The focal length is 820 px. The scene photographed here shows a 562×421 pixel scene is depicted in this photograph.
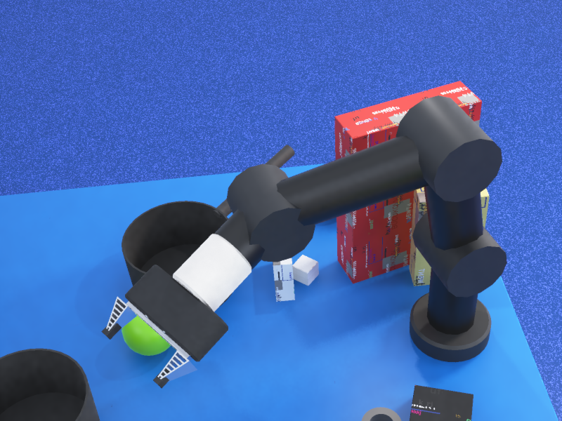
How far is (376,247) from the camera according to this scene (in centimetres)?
124.3

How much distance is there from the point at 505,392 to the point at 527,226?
4.737 ft

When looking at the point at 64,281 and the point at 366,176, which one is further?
the point at 64,281

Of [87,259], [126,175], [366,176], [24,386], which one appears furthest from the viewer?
[126,175]

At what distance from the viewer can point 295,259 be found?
1325 mm

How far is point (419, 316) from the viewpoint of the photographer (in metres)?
1.175

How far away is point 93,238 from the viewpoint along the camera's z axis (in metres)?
1.393

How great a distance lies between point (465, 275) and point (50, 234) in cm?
73.2

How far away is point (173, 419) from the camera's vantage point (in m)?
1.110

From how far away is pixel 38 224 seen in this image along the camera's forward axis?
4.688ft

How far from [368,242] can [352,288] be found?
86 mm

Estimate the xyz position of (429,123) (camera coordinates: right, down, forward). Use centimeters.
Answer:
(17.0, -10.0, 93.3)

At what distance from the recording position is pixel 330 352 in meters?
1.179

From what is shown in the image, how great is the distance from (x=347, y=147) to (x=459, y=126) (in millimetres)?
231

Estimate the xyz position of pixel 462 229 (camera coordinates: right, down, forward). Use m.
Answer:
(0.224, 0.023, 1.006)

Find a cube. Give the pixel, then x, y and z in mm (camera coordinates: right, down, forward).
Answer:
(305, 270), at (39, 93, 1263)

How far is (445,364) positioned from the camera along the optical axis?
1.151 metres

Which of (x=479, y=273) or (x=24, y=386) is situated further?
(x=24, y=386)
